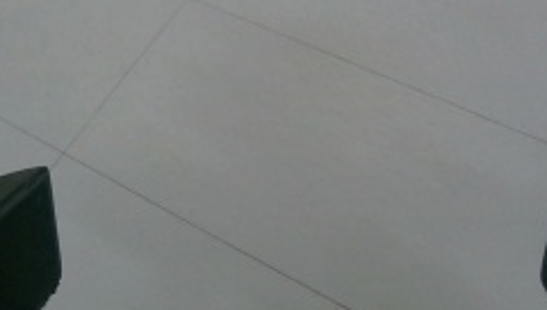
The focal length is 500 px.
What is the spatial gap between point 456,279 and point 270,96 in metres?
0.099

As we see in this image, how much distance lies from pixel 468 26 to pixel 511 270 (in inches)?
4.24

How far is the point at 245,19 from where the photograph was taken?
225 millimetres

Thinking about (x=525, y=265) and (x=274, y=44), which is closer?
(x=525, y=265)

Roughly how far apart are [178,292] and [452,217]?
0.102 m

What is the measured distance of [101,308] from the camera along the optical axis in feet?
0.555

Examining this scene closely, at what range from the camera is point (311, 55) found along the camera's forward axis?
0.707ft

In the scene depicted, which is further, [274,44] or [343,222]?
[274,44]

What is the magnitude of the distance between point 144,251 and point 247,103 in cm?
7.2

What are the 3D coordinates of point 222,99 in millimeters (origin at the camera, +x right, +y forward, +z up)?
(-22, 206, 23)

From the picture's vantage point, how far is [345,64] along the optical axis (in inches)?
8.40

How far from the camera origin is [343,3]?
228 mm

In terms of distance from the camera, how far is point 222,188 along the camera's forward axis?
7.43 inches

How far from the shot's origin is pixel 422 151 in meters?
0.195

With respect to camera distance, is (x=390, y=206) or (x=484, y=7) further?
(x=484, y=7)

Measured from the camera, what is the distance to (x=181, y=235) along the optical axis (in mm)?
180

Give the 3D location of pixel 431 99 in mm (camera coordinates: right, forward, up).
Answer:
(64, 205, 23)

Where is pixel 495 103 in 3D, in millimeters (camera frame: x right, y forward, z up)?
(90, 204, 21)

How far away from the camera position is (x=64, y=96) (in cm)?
20.7

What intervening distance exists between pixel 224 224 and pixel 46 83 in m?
0.102

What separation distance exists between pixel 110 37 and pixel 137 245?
9.9cm
